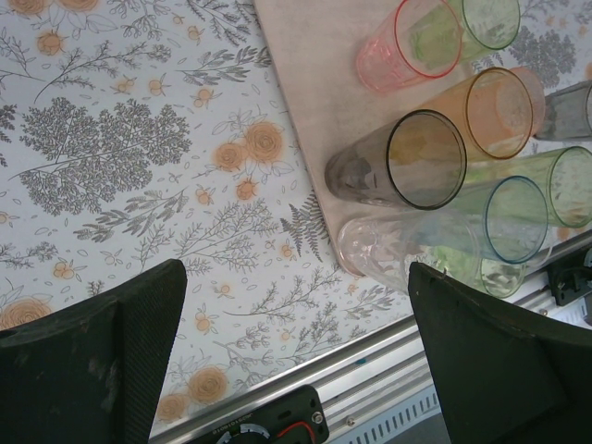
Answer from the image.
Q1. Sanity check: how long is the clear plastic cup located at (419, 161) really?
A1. About 126 millimetres

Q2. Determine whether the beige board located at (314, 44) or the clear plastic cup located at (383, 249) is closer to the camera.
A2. The clear plastic cup

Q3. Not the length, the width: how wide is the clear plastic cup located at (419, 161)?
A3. About 75 millimetres

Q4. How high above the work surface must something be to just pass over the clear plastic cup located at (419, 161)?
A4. About 144 millimetres

